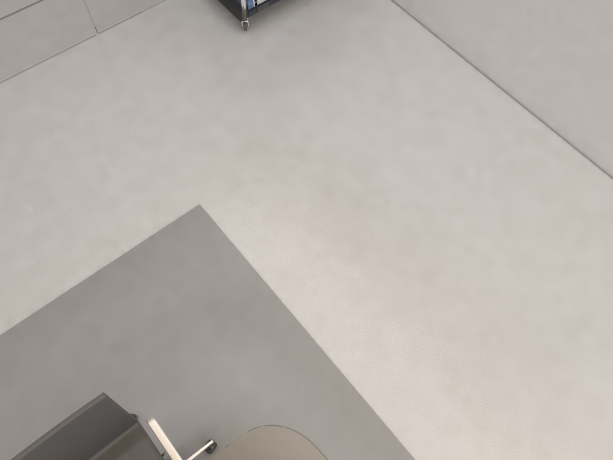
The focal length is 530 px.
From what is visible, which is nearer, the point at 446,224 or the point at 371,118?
the point at 446,224

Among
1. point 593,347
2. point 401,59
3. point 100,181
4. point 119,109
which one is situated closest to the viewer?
point 593,347

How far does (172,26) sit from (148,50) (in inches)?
10.6

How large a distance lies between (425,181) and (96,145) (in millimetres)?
2038

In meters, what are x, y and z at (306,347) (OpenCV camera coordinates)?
(0.00, 0.61, 2.75)

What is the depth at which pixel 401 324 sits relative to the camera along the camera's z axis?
2833mm

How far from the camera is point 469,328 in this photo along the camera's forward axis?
112 inches

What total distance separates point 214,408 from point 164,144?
1.63 meters

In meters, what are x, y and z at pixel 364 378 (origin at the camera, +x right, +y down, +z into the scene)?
(0.30, 0.76, 2.70)

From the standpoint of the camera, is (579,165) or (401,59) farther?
(401,59)

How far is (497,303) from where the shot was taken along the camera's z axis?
114 inches

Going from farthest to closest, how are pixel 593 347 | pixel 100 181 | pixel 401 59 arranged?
pixel 401 59 > pixel 100 181 > pixel 593 347

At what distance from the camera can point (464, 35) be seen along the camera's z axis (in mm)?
3584

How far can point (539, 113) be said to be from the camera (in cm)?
347

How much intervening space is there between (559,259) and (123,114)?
279 centimetres

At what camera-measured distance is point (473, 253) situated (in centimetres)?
304

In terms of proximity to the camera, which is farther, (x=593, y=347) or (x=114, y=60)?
(x=114, y=60)

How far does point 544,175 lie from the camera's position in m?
3.30

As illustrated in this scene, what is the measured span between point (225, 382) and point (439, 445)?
1.09 metres

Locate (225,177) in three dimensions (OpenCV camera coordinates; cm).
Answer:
(-49, -32, 320)

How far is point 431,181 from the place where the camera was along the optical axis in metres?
3.24

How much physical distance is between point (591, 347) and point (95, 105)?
325 cm

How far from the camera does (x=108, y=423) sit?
6.51ft
